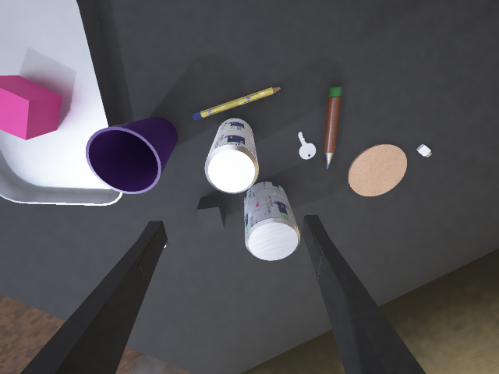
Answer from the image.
**camera to the pencil at pixel (236,102) distance pls
Give it in cm.**
29.8 cm.

**camera to the coaster at pixel (377,170) distance pls
Give it in cm.**
35.8 cm.

**camera to the cube at pixel (27,107) distance pls
Give it in cm.**
24.9 cm.

**camera to the cup at pixel (131,153) distance pls
Give it in cm.**
28.6 cm.

**camera to the key at pixel (306,148) distance pls
Give it in cm.**
33.7 cm.

**camera to the can at pixel (232,158) distance pls
Give it in cm.**
20.3 cm.

